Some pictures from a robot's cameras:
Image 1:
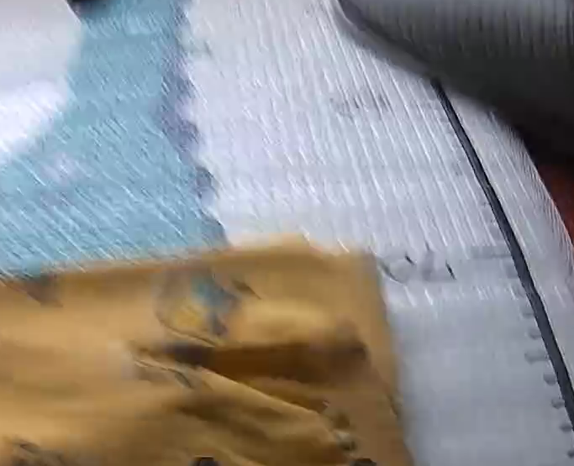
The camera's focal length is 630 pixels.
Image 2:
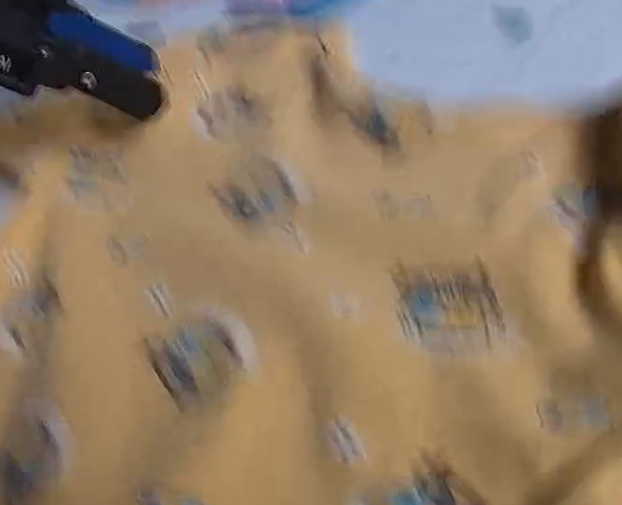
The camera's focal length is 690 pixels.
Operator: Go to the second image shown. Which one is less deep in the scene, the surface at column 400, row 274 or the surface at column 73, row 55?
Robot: the surface at column 400, row 274
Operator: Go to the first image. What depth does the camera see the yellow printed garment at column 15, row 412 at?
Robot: 6.6 inches
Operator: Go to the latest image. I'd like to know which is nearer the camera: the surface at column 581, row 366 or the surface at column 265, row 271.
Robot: the surface at column 581, row 366
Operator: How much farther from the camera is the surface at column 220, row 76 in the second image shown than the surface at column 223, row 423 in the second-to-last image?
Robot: 7.3 inches
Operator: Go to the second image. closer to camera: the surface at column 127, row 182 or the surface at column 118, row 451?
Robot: the surface at column 118, row 451
